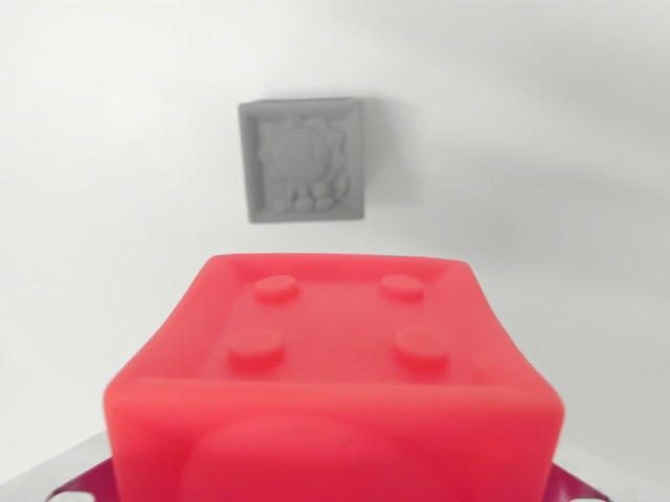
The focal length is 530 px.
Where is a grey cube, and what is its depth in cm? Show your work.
Pixel: (300, 143)
Edges: (300, 99), (304, 220)
Size in the image = √((304 - 300)² + (220 - 99)²) = 121 px
Actual size ≈ 5.4 cm
Distance = focal length · actual size / size in the image = 530 · 5.4 / 121 = 23.7 cm
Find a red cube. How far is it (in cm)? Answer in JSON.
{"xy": [215, 426], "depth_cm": 6.7}
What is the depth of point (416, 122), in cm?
28.3
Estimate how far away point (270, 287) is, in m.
0.090
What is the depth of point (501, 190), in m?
0.293
